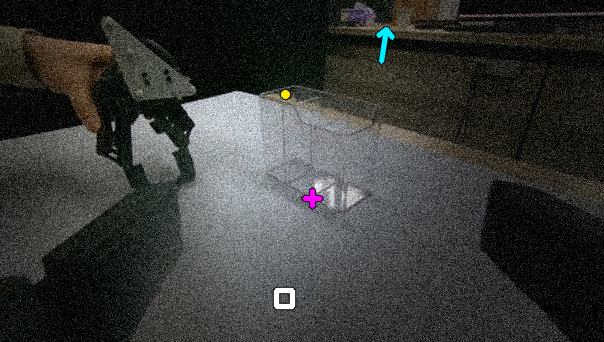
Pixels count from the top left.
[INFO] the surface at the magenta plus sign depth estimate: 336 millimeters
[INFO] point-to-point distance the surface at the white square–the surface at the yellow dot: 230 millimeters
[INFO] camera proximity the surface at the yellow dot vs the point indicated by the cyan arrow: the surface at the yellow dot
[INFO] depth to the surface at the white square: 223 millimeters
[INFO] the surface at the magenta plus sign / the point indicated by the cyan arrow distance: 1483 millimeters
